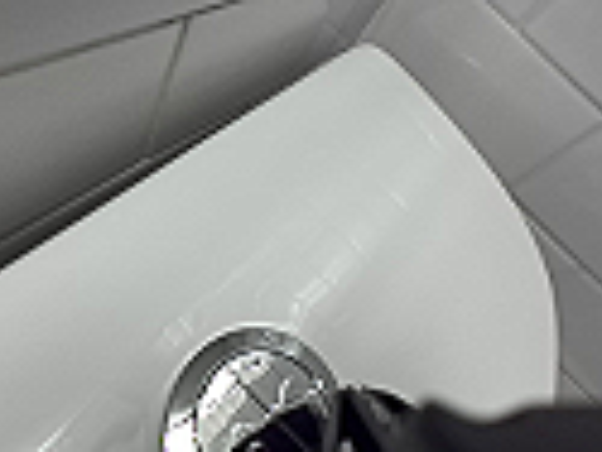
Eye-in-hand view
Input: What's the depth of the surface at (474, 103) in this frame?
A. 47.7 centimetres
B. 31.0 centimetres
C. 20.2 centimetres
Output: B. 31.0 centimetres
Input: Compute the depth of the surface at (570, 314) in camera coordinates.
A. 33.9 centimetres
B. 16.5 centimetres
Output: A. 33.9 centimetres
Input: How far is the surface at (565, 93) to the surface at (512, 50)?
A. 4.3 centimetres
B. 2.5 centimetres
C. 1.4 centimetres
Output: A. 4.3 centimetres
Input: Give me the depth of the surface at (561, 127).
A. 59.3 centimetres
B. 28.9 centimetres
Output: B. 28.9 centimetres
Input: The surface at (570, 314) and the surface at (474, 103): distance?
A. 41.4 centimetres
B. 18.1 centimetres
C. 27.4 centimetres
Output: B. 18.1 centimetres
Input: Is the surface at (175, 228) nearer to the camera than the surface at (565, 93), or the other way round?
A. the surface at (565, 93)
B. the surface at (175, 228)
Output: B. the surface at (175, 228)
Input: what is distance of the surface at (512, 50) to the camera
A. 28.4 centimetres
B. 59.5 centimetres
Output: A. 28.4 centimetres
Input: Distance of the surface at (541, 194) from the lens?
A. 138.5 centimetres
B. 31.4 centimetres
C. 66.0 centimetres
D. 15.0 centimetres
Output: B. 31.4 centimetres
